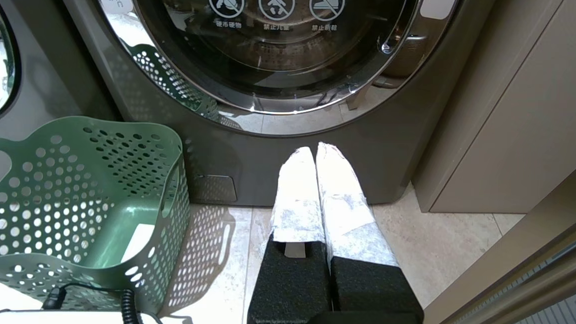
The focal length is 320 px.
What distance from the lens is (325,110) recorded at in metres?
0.606

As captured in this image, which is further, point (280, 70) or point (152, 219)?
point (152, 219)

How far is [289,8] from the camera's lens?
481mm

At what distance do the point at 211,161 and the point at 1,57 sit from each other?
412mm

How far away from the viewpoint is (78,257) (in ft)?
2.448

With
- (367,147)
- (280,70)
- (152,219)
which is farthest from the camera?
(152,219)

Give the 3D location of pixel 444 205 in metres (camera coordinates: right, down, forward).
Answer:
(0.415, 0.116, 0.860)

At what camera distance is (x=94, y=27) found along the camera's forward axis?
0.518m

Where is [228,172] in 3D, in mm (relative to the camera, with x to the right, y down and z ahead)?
(-142, 25, 780)

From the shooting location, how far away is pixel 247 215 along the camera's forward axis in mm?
887

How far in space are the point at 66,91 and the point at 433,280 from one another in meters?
0.897

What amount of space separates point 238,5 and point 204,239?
0.573m

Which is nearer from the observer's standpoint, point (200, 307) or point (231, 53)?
point (231, 53)

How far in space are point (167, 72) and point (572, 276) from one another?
57.6 cm

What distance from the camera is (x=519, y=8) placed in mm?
494

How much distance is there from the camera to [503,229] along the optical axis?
0.871 m

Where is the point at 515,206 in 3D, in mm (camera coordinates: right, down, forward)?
(609, 120, 863)

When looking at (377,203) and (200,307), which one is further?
(377,203)

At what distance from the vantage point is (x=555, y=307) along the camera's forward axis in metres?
0.257

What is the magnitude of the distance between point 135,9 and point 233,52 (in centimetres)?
15.3

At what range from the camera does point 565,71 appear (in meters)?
0.528

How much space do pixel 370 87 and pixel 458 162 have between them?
1.015ft

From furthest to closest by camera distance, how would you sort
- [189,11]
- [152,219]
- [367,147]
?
[152,219] → [367,147] → [189,11]
